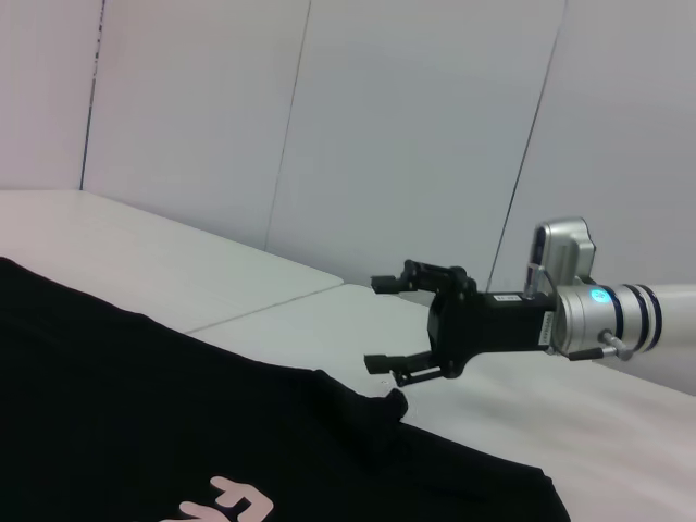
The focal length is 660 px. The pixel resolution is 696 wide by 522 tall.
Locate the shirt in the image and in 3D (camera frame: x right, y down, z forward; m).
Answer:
[163, 412], at (-0.131, 0.110, 0.495)

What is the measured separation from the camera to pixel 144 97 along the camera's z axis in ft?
3.523

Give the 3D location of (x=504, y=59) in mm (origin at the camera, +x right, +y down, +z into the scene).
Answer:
(213, -267, 868)

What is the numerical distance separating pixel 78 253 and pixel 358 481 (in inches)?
20.61

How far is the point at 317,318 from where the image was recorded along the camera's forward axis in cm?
78.9

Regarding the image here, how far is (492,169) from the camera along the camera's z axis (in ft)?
2.934

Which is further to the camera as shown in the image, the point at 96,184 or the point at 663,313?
the point at 96,184

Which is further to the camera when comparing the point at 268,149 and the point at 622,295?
the point at 268,149

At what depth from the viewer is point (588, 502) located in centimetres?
50.5

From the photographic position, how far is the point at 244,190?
3.415 ft

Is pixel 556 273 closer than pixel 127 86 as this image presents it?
Yes

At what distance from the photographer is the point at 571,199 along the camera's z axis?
2.831 feet

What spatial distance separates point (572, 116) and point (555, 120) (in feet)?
0.069

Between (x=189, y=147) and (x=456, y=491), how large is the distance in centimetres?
75.7

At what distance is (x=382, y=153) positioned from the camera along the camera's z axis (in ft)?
3.111

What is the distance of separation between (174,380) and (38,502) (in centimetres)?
18.0

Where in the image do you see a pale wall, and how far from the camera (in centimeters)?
(382, 109), 93.8 centimeters

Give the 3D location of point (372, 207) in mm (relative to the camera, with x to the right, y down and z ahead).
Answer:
(47, -84, 967)

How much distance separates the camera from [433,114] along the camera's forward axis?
0.913 meters
